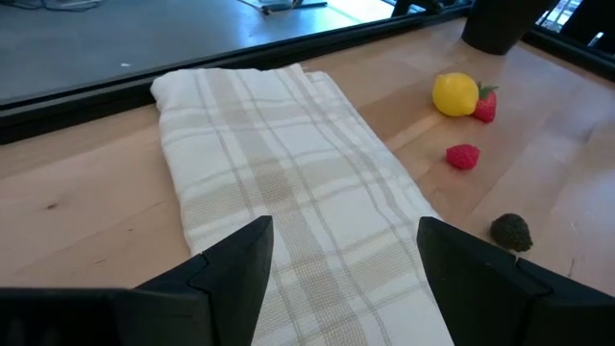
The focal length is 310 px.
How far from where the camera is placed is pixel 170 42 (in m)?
1.939

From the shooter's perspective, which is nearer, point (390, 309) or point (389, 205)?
point (390, 309)

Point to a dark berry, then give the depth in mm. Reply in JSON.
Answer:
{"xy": [512, 231], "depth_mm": 228}

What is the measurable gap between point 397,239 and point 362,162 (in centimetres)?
6.3

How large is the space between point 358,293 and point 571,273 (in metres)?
0.176

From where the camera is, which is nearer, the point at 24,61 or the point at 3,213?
the point at 3,213

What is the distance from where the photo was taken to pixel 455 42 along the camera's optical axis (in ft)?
1.687

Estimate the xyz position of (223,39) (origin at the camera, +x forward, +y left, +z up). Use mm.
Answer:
(2093, 588, 917)

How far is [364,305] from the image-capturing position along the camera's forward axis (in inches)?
6.66

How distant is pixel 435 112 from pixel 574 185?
151mm

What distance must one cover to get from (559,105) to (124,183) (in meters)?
0.527

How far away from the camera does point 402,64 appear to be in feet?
1.376

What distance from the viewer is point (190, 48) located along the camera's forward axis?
1.936 meters

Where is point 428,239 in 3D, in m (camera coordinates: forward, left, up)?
(0.093, -0.035, -0.019)

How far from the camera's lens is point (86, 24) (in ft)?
6.310

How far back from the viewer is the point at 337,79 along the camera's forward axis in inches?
14.27

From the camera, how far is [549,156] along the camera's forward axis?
0.332 meters

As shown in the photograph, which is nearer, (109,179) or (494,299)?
(494,299)
